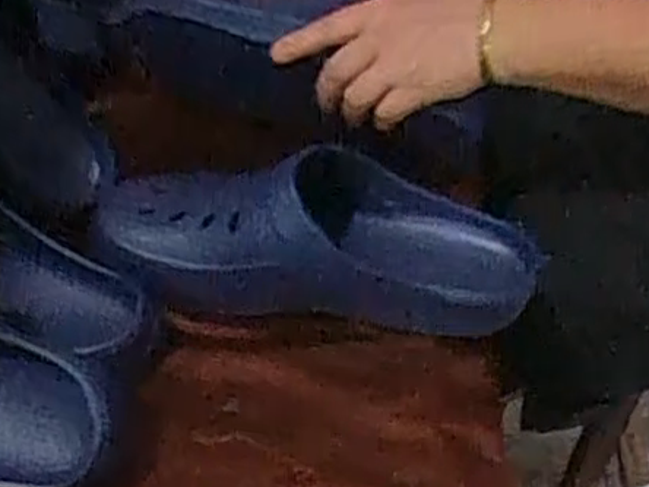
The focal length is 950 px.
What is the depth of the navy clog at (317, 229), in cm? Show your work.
Edges: (94, 214), (543, 260)
True span ≈ 29.6 cm
Span in the image = sqrt((543 - 94)^2 + (260 - 214)^2) = 451 px
Distance from the camera = focal length * true span / span in the image = 950 * 29.6 / 451 = 62.4 cm
